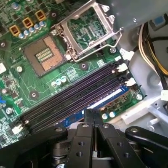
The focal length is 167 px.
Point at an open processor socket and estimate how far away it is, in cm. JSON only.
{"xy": [45, 54], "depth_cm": 21.3}
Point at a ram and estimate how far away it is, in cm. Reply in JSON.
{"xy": [107, 97], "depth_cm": 19.5}
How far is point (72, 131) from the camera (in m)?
0.111
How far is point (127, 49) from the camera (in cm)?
22.7
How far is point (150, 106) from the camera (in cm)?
22.2
